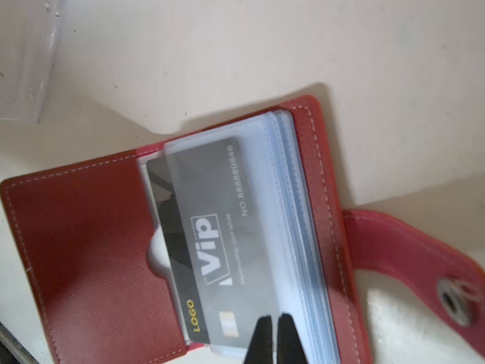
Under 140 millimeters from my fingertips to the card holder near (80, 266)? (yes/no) yes
